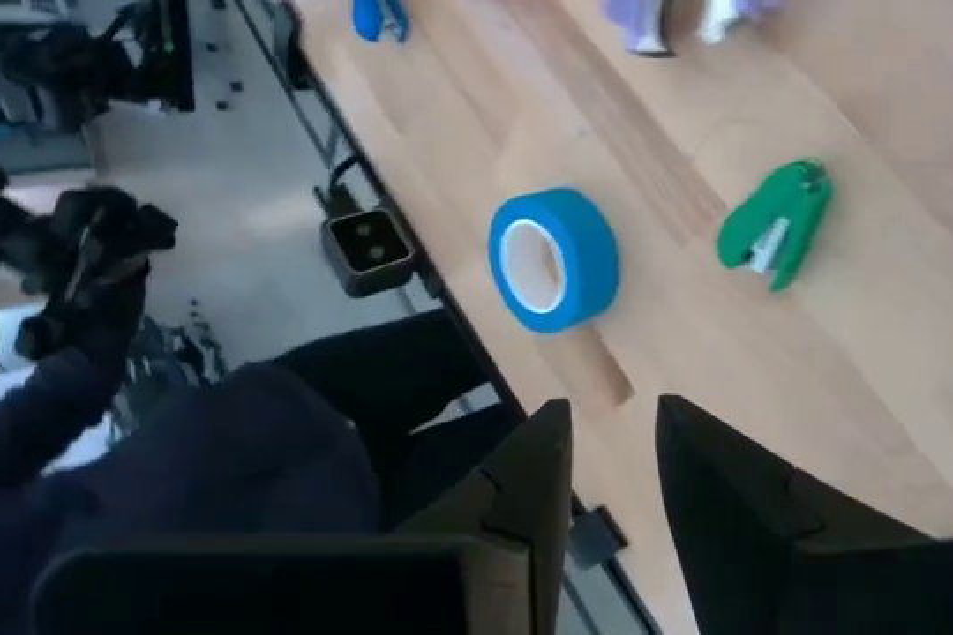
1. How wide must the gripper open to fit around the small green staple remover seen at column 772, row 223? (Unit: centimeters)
2.2
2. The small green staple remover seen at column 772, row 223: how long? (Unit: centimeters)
3.7
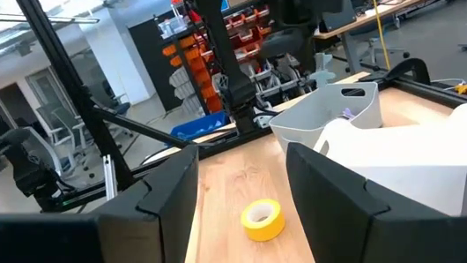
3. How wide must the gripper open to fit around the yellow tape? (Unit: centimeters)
5.9
